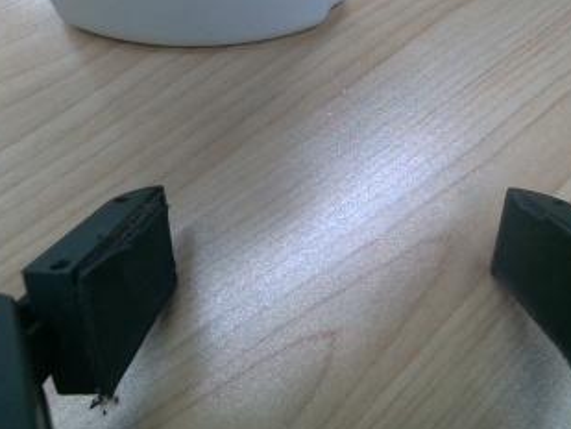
Operator: Compute the depth of the spot at pixel (161, 45) in camera coordinates.
Robot: ~0.136 m
Operator: Compute the depth of the spot at pixel (337, 69) in camera coordinates.
Robot: ~0.130 m
Operator: Compute the depth of the spot at pixel (71, 74) in camera coordinates.
Robot: ~0.131 m
Operator: Compute the depth of the spot at pixel (8, 132) in camera coordinates.
Robot: ~0.123 m
Operator: Compute the depth of the spot at pixel (475, 248) in camera coordinates.
Robot: ~0.103 m
